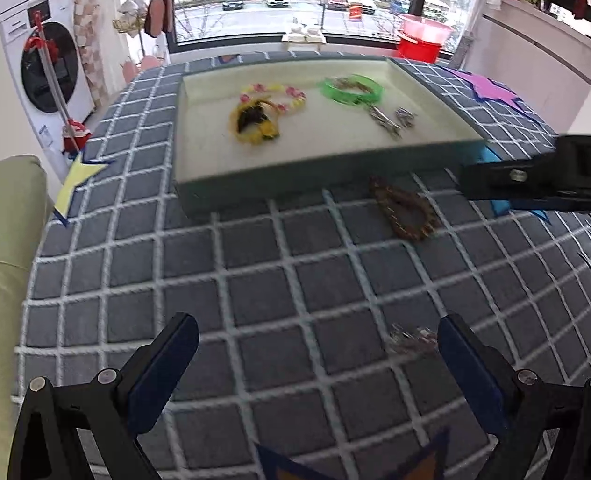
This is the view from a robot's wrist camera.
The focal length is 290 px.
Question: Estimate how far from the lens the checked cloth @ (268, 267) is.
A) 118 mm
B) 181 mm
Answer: B) 181 mm

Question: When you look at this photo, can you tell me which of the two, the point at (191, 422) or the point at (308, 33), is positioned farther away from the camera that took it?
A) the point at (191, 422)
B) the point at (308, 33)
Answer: B) the point at (308, 33)

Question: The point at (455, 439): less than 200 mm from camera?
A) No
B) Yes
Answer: B) Yes

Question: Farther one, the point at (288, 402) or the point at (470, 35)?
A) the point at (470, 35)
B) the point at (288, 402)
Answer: A) the point at (470, 35)

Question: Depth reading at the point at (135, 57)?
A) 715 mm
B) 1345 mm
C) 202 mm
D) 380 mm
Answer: B) 1345 mm

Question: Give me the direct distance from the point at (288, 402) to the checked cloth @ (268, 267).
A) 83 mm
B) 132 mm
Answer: A) 83 mm

